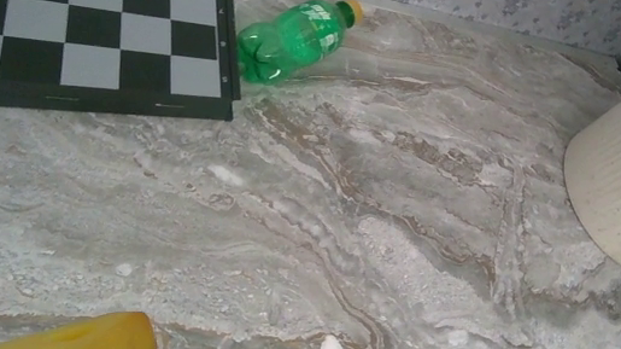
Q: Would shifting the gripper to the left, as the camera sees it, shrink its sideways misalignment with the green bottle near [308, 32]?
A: yes
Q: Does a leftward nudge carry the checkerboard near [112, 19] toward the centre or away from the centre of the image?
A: away from the centre
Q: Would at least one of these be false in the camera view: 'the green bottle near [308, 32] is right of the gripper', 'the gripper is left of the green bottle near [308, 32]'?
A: yes
